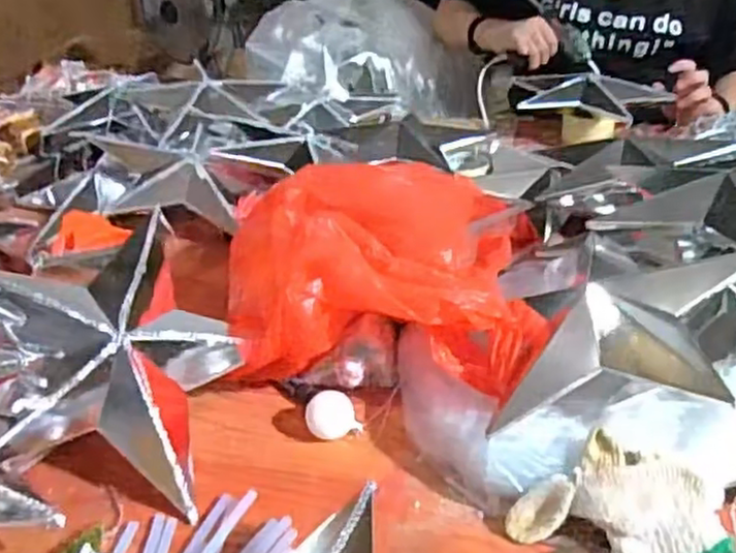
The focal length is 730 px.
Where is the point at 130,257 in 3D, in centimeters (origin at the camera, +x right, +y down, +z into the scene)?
(-19.7, -1.5, 61.7)

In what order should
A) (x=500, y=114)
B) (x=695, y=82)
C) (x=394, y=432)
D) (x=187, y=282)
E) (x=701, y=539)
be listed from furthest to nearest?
1. (x=500, y=114)
2. (x=695, y=82)
3. (x=187, y=282)
4. (x=394, y=432)
5. (x=701, y=539)

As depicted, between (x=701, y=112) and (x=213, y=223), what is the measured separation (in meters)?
0.789

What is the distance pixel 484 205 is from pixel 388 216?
0.162 meters

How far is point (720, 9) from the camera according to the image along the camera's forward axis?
4.267 ft

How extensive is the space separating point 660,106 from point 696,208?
0.606 meters

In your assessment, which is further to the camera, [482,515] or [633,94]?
[633,94]

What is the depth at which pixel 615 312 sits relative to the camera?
524 mm

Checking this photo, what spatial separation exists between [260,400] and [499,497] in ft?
0.788

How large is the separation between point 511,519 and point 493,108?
966mm

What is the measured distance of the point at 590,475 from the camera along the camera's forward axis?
1.623ft

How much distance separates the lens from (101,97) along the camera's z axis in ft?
3.761

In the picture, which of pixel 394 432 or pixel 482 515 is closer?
pixel 482 515

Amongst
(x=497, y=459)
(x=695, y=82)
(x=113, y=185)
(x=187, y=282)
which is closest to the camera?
(x=497, y=459)

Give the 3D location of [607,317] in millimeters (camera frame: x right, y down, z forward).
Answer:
(174, 30, 528)

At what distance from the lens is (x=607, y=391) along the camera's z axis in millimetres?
557

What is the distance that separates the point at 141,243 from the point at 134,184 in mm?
325

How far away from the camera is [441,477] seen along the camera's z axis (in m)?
0.563

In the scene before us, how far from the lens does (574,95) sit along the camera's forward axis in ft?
3.922

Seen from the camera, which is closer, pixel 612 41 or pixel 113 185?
pixel 113 185

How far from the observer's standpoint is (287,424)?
24.92 inches

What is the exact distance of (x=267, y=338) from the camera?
1.995 ft

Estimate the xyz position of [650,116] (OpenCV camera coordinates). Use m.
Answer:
(0.466, -0.264, 1.195)
